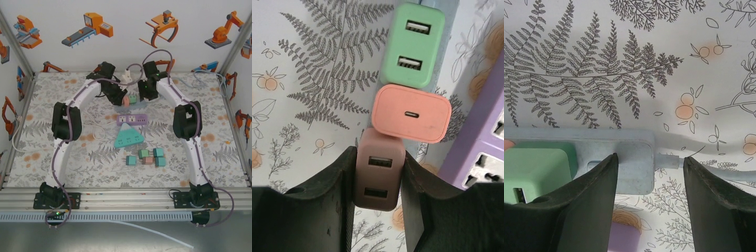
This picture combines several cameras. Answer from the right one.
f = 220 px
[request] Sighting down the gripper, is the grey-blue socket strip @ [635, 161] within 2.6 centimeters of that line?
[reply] Yep
